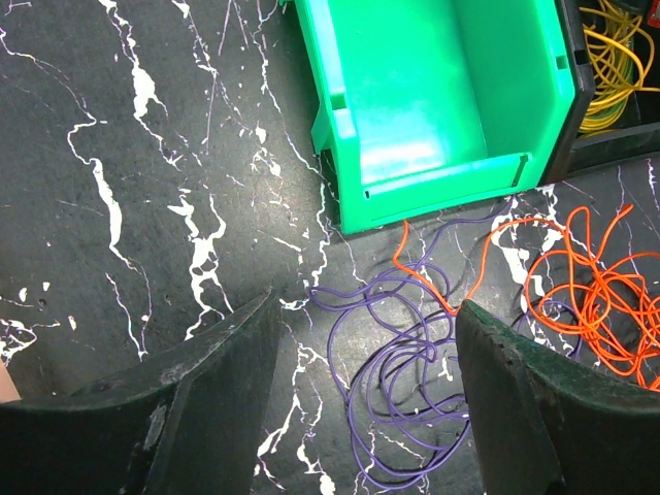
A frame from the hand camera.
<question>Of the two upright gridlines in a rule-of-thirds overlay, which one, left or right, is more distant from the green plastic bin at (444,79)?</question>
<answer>Left</answer>
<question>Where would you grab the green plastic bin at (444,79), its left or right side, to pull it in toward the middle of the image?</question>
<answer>Left</answer>
